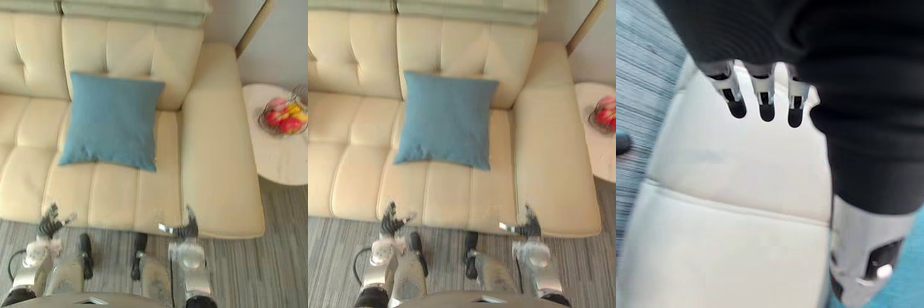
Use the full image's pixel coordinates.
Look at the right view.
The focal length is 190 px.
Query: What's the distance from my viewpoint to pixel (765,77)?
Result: 12 cm
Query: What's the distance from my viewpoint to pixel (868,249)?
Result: 7 cm
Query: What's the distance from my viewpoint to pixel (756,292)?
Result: 29 cm
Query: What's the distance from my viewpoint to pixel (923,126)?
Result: 4 cm
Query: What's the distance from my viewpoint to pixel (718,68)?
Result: 10 cm
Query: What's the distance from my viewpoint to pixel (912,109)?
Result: 4 cm
